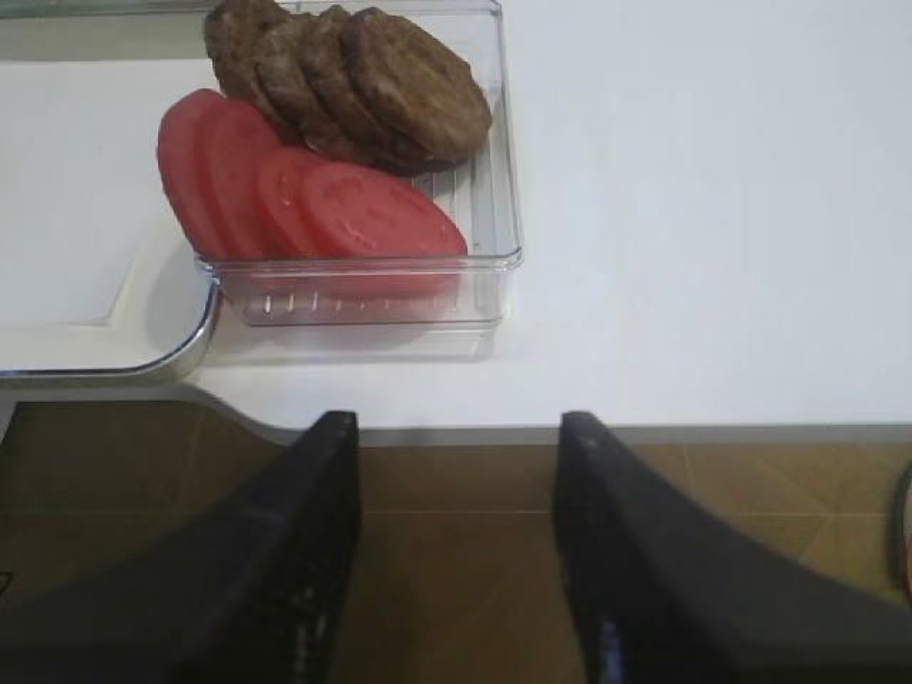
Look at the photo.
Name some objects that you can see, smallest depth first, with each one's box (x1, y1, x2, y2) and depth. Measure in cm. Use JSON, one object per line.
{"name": "red tomato slice", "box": [157, 90, 232, 259], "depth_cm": 27.4}
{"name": "red tomato slice", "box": [198, 100, 284, 259], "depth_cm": 29.7}
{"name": "clear plastic container", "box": [198, 0, 523, 329], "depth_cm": 30.5}
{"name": "red tomato slice", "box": [256, 148, 328, 258], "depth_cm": 30.7}
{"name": "red tomato slice", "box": [301, 162, 467, 256], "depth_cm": 30.9}
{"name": "brown burger patty", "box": [255, 14, 373, 164], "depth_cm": 32.9}
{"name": "brown burger patty", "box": [204, 0, 299, 142], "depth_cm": 33.2}
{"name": "brown burger patty", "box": [299, 6, 430, 170], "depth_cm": 33.3}
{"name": "brown burger patty", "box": [342, 9, 492, 162], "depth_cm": 35.1}
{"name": "metal tray", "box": [0, 1, 217, 389], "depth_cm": 42.2}

